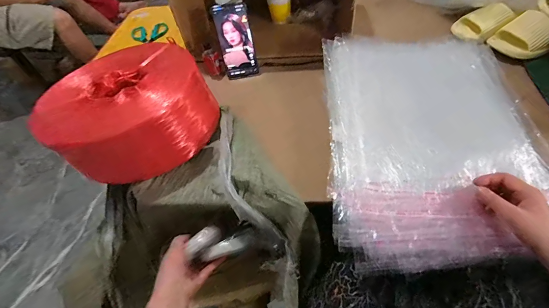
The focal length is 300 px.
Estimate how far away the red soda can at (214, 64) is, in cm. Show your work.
Edges: (208, 48), (218, 79)
Actual size across the line of sight ≈ 7.8 cm
Size in pixels = sqrt((218 - 208)^2 + (79 - 48)^2) = 33 px
Distance from the camera = focal length * actual size / size in pixels = 300 * 7.8 / 33 = 70.9 cm
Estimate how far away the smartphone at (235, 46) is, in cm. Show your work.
Edges: (227, 4), (242, 77)
Actual size across the line of sight ≈ 17.2 cm
Size in pixels = sqrt((242 - 227)^2 + (77 - 4)^2) = 75 px
Distance from the camera = focal length * actual size / size in pixels = 300 * 17.2 / 75 = 68.8 cm
